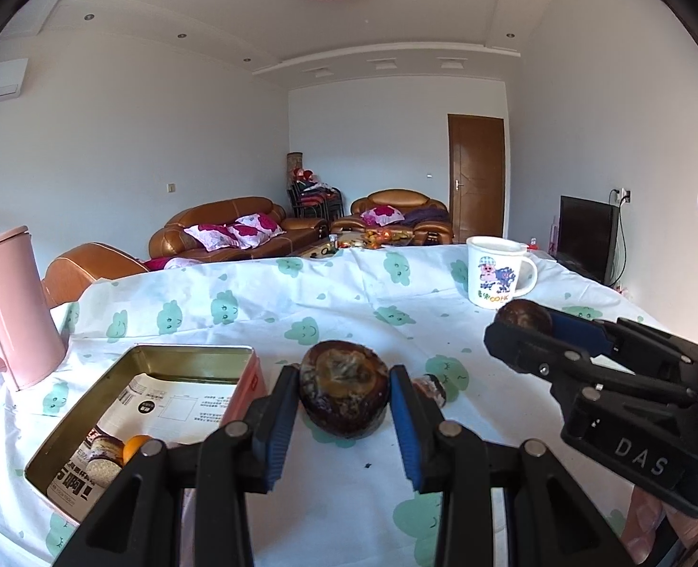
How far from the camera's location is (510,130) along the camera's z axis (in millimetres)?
3506

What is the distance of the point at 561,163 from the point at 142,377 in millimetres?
3565

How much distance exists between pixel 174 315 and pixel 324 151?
463.5cm

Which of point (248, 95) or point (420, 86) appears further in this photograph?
point (420, 86)

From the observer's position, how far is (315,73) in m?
3.62

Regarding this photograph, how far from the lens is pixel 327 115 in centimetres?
423.3

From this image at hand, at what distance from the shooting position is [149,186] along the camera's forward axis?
7.269 ft

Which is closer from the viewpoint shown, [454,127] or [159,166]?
[159,166]

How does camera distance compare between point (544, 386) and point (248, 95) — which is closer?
point (544, 386)

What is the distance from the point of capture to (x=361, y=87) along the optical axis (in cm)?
394.6

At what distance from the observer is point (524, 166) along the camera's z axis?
3.27 meters

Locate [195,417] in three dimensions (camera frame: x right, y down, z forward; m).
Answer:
(-0.137, 0.118, 0.212)

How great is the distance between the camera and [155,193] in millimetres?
2305

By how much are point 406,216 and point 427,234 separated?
1.490 feet

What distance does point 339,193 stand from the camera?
14.655 ft

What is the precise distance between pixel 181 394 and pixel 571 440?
304 millimetres

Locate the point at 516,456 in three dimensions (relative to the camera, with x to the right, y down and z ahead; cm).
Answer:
(4.9, 4.9, 6.3)
